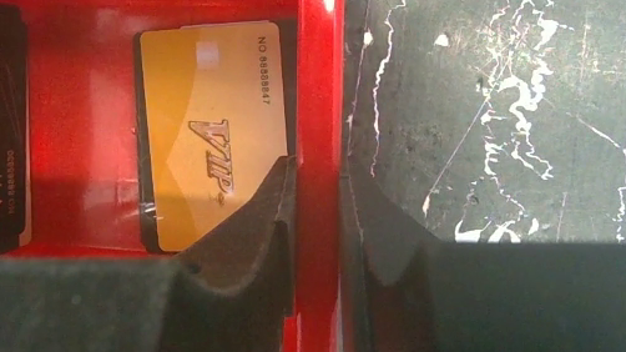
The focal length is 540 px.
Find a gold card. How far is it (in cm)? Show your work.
Location: (211, 66)
Endpoints: (143, 139), (285, 134)
Size in the image = √((285 - 143)² + (139 - 134)²) = 142 px
Real size ≈ 5.6 cm
Distance from the camera = focal length × real size / size in the image = 540 × 5.6 / 142 = 21.3 cm
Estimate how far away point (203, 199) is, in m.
0.21
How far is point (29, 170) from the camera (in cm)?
21.6
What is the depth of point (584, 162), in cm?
19.3
